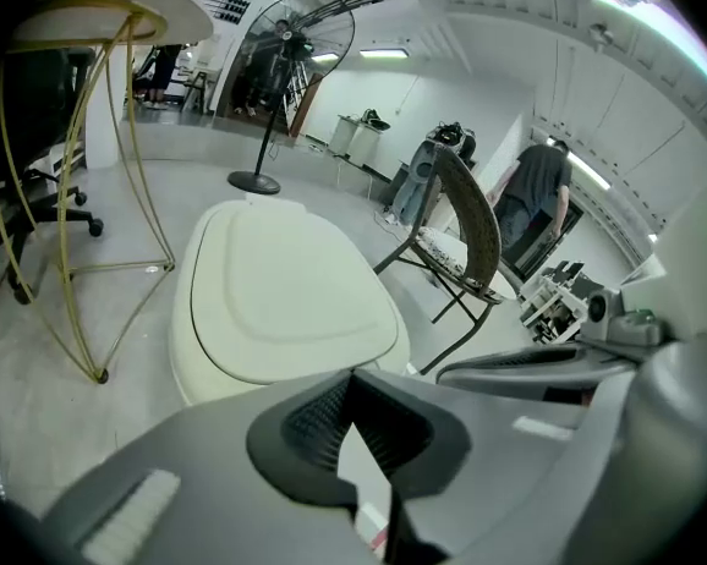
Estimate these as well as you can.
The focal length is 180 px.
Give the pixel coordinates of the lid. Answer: [284, 294]
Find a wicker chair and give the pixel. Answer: [467, 232]
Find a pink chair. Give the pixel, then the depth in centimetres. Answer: No pink chair visible.
